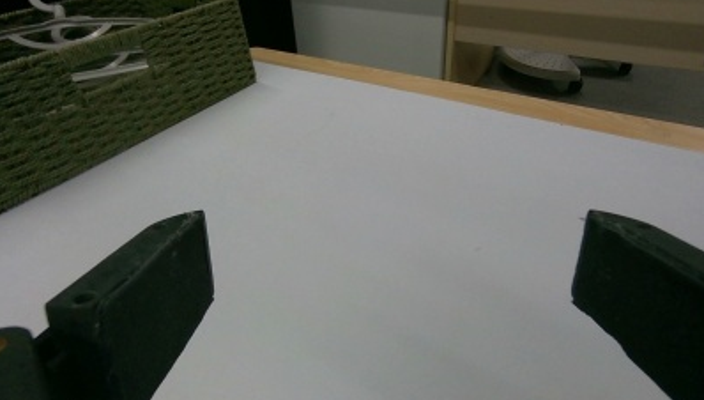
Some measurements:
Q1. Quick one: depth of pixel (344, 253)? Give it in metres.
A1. Maybe 0.301 metres.

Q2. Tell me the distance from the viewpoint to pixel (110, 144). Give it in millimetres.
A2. Roughly 438 millimetres.

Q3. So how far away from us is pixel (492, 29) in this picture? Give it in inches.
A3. That's 53.7 inches.

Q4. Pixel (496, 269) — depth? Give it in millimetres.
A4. About 277 millimetres from the camera.

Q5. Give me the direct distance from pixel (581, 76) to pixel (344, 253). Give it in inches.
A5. Approximately 74.4 inches.

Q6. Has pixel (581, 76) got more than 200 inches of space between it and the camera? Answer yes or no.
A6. no

